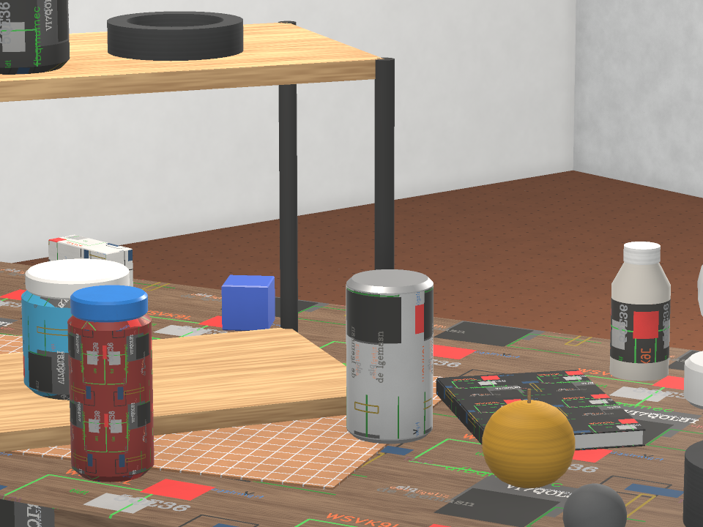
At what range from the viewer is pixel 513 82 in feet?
20.000

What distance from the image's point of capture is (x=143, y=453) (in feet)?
6.272

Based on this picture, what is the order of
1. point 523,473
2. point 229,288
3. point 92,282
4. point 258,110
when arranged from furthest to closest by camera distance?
point 258,110 → point 229,288 → point 92,282 → point 523,473

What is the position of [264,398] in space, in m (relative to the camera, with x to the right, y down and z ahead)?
(-0.068, 0.105, 2.069)

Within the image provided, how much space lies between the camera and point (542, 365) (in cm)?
222.8

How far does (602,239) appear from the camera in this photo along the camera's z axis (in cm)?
552.4

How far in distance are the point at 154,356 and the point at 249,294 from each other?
16.5cm

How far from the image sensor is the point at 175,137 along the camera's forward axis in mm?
5520

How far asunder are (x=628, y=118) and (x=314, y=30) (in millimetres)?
835

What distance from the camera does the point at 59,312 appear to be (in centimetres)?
204.3

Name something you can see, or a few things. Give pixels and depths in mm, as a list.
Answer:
- jar (110, 383): 1887 mm
- can (389, 356): 1982 mm

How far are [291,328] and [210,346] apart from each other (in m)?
0.089

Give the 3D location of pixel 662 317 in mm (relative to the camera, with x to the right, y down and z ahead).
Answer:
(255, 44, 2175)

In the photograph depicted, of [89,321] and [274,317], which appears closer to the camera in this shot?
[89,321]

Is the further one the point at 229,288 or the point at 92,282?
the point at 229,288

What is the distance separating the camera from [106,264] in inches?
82.57

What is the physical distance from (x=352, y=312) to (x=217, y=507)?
21.1 centimetres

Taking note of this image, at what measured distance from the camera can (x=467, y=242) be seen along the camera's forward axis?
18.039 ft
